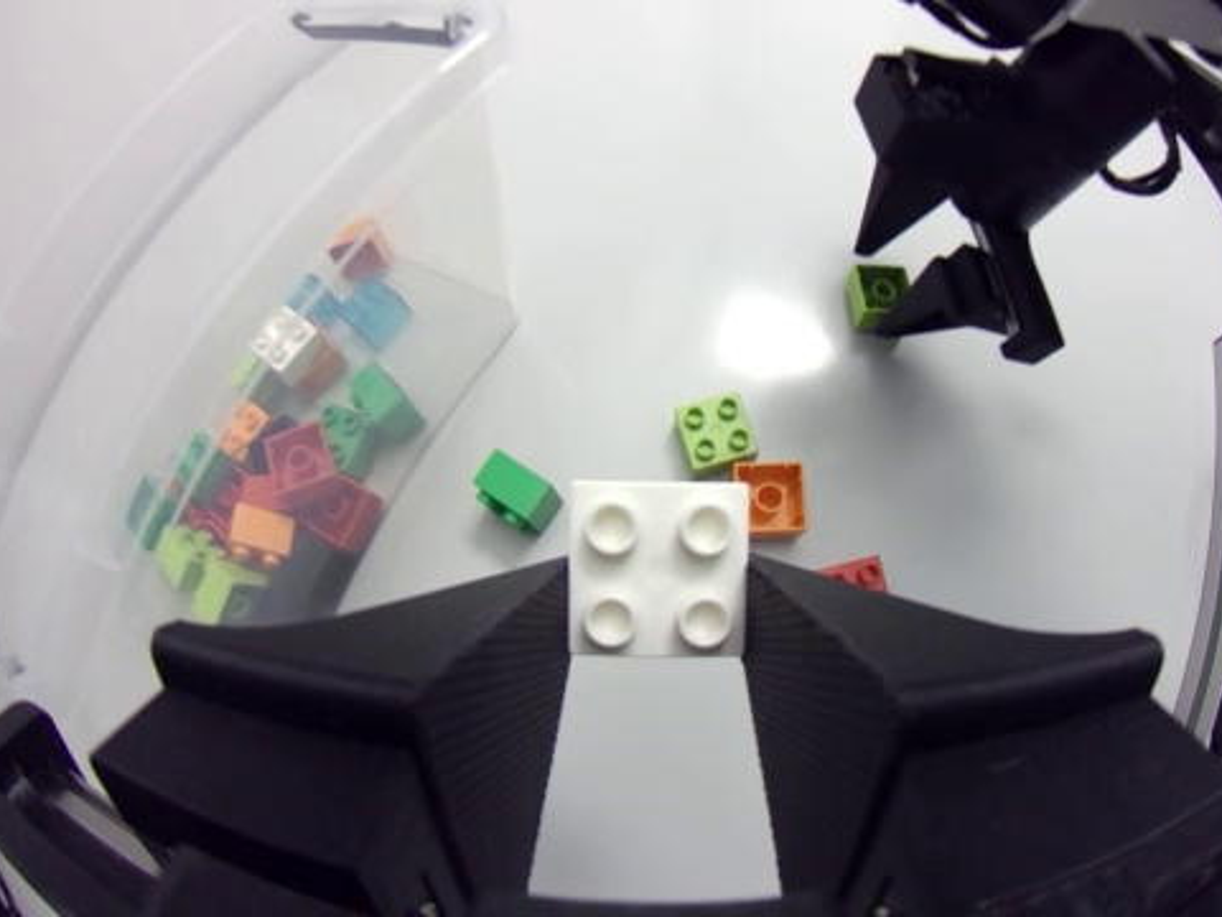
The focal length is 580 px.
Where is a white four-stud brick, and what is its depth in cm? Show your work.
Location: (660, 554)
Edges: (656, 656), (659, 483)
Apparent size = √((659 − 656)² + (656 − 483)²) = 173 px
Real size ≈ 3.2 cm
Depth = focal length × real size / apparent size = 580 × 3.2 / 173 = 10.7 cm
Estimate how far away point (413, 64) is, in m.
0.195
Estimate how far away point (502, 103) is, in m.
0.394
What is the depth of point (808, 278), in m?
0.318
